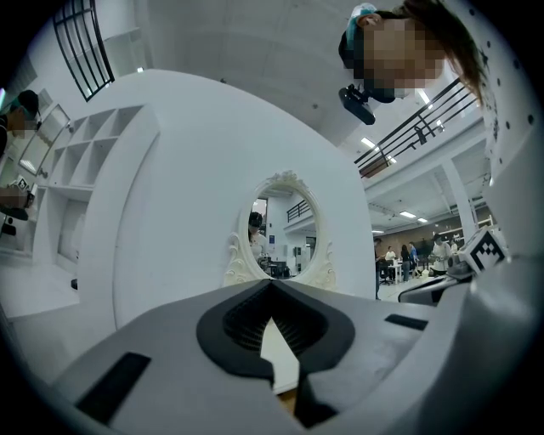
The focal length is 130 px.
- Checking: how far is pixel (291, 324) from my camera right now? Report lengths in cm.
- 7.2 cm
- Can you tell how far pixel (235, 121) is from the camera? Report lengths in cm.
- 87.4 cm
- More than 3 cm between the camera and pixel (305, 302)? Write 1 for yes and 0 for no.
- 1
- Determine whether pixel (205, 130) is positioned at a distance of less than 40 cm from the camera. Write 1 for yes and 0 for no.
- 0
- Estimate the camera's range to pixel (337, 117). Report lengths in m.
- 3.526 m
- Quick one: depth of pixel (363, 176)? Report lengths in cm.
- 312.4 cm
